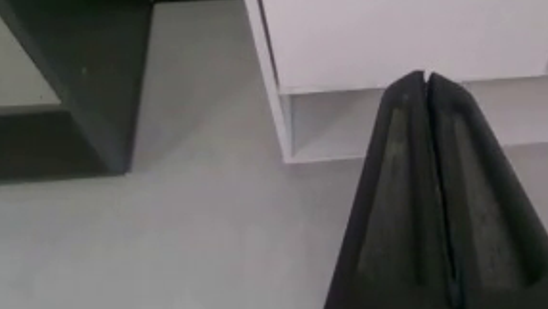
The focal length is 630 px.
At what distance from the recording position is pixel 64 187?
0.70 metres

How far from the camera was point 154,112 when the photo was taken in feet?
2.42

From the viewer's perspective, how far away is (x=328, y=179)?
66.9 cm

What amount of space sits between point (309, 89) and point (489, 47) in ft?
0.54

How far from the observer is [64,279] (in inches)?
25.75

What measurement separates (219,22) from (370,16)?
0.34 m

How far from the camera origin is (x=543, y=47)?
1.668 feet

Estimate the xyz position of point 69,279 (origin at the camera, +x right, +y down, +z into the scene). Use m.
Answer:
(-0.193, 0.120, 0.653)

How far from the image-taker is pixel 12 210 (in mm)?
696

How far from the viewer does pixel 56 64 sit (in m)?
0.56

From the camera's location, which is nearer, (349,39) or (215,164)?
(349,39)

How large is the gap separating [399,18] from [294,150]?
222 mm

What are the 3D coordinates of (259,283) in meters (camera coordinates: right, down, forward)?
(-0.011, 0.124, 0.625)

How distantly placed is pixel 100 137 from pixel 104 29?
11.3 centimetres

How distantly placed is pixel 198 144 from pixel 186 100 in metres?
0.06

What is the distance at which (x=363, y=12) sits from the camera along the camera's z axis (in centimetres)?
48.2

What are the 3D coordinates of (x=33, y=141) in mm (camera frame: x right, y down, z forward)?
(-238, -15, 678)

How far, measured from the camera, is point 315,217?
0.65 m

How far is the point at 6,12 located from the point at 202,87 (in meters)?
0.28
